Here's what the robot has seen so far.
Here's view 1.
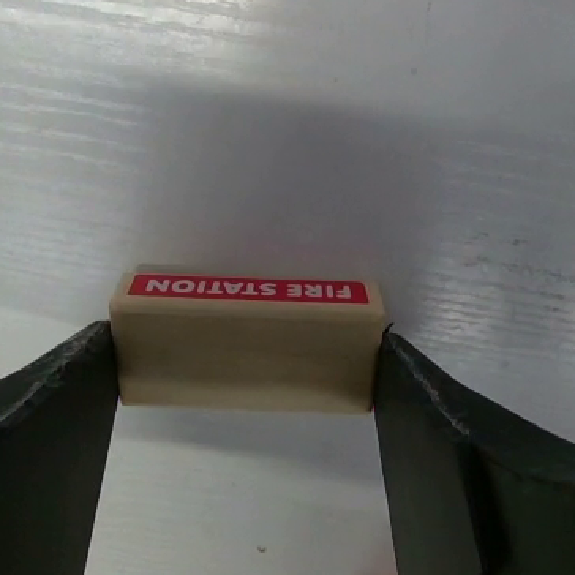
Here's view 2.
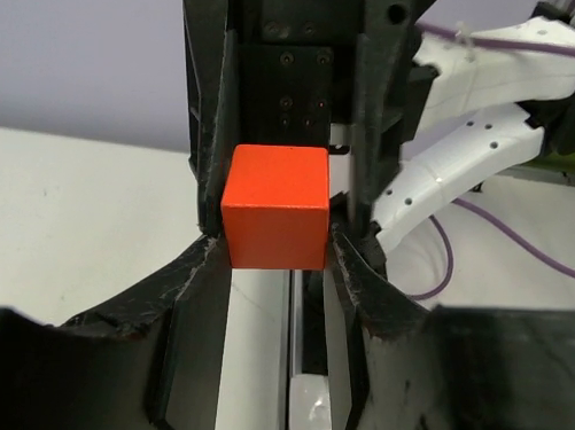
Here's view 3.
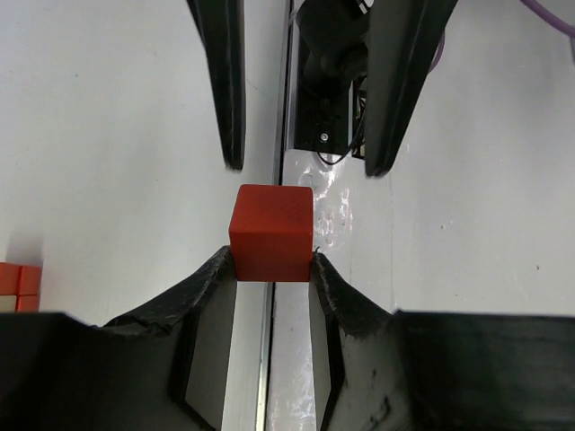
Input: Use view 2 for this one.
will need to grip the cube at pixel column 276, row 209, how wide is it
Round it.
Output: 3 centimeters
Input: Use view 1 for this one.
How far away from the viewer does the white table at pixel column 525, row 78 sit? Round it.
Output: 12 centimeters
